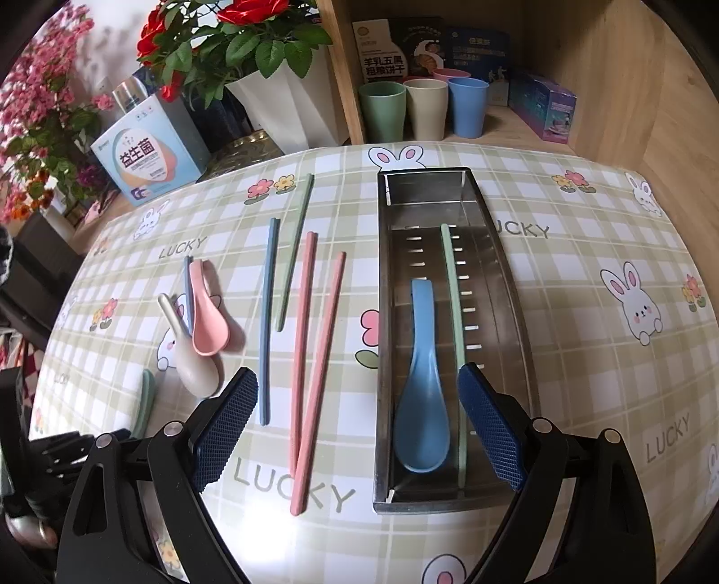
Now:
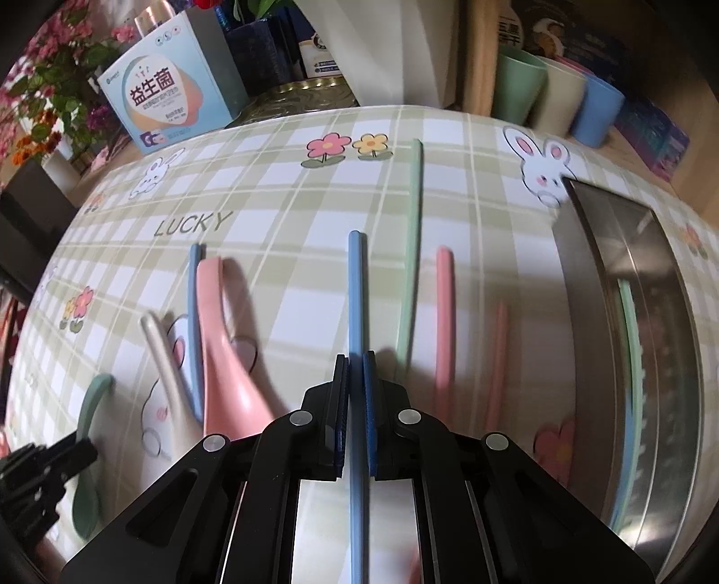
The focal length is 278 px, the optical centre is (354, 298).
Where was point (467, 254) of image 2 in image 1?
[326, 232]
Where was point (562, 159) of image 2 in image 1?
[415, 157]
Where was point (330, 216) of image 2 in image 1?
[258, 229]
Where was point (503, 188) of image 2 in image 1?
[359, 190]
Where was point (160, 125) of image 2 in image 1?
[146, 182]
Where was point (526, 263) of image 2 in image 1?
[362, 229]
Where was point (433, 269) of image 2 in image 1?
[304, 243]
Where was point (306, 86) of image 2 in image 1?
[253, 139]
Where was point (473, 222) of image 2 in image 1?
[333, 215]
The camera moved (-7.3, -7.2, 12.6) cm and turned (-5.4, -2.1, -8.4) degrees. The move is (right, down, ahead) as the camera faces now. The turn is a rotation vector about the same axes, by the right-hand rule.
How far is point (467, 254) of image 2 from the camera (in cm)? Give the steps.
Same point in image 1: (326, 232)
Lens distortion: too large to triangulate
Estimated depth ≈ 15.1 cm
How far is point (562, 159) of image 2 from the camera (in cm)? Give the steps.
Same point in image 1: (415, 157)
Lens distortion: too large to triangulate
Estimated depth ≈ 17.9 cm
